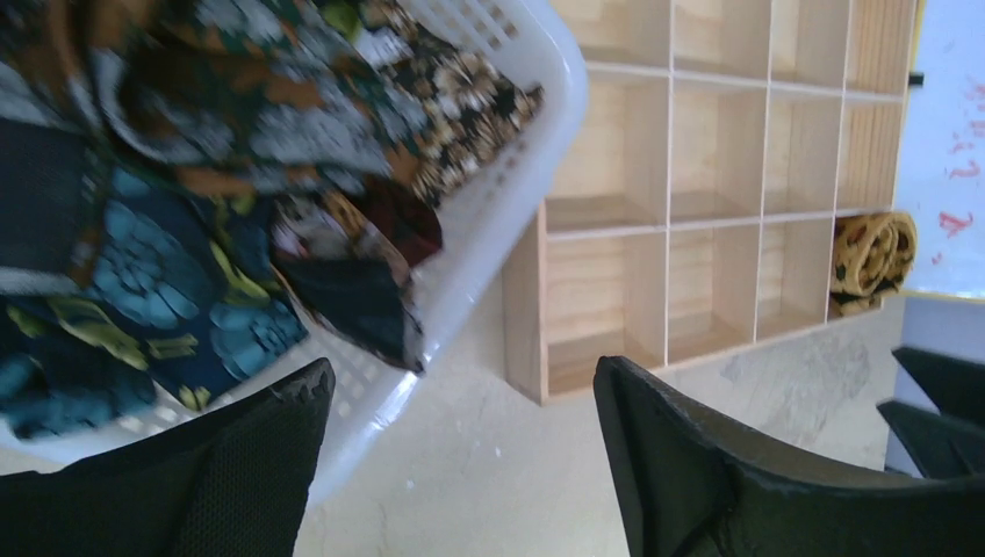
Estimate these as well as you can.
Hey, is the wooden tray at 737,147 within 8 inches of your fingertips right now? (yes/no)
no
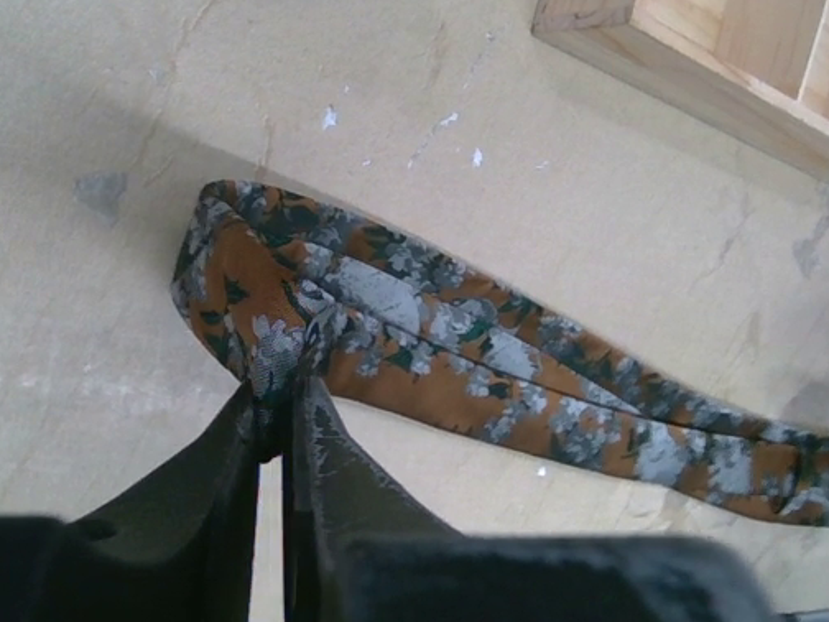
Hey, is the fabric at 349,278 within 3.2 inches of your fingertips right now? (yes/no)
no
